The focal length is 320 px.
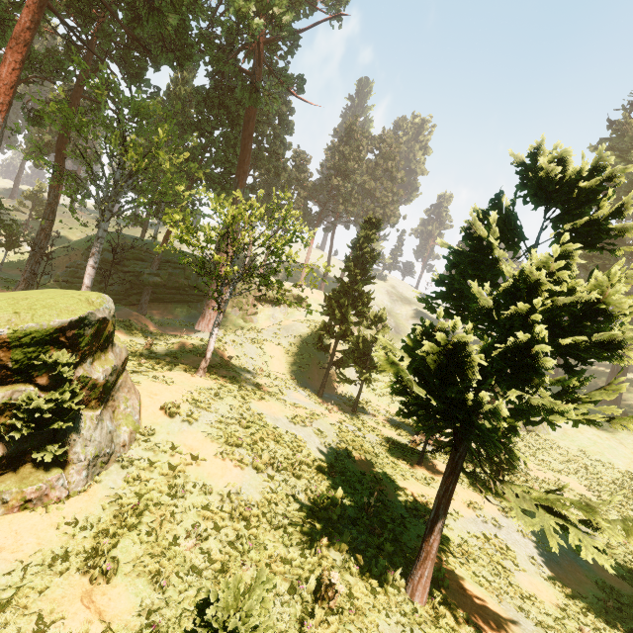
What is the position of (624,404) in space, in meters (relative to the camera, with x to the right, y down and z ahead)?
(42.50, 12.07, 43.66)

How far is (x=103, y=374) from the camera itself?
9.40m

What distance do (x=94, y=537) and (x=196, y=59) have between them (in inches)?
1159

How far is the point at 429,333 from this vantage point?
8000 millimetres

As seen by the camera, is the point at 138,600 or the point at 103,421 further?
the point at 103,421

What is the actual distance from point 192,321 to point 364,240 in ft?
72.6

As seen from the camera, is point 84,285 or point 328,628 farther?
point 84,285

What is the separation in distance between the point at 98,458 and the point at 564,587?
18.8 metres

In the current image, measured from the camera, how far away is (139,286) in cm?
3509

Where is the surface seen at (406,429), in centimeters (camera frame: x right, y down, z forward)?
(726, 919, 2569)

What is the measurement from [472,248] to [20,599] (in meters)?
13.1

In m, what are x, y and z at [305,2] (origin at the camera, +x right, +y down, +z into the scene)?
(-1.16, -31.97, 32.22)

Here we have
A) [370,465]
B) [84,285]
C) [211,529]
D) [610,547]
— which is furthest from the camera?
[84,285]

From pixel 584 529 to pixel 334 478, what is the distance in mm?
16457

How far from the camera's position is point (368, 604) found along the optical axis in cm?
805

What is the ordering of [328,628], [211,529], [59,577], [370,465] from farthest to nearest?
[370,465]
[211,529]
[328,628]
[59,577]

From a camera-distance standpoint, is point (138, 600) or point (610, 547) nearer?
point (138, 600)

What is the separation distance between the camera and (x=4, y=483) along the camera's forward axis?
24.1 feet

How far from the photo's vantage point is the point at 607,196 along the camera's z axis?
8500 mm

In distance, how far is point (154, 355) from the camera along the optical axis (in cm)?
2069

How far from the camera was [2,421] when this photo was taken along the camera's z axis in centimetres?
717

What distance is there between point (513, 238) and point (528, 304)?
3.50 m

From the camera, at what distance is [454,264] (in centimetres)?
1054
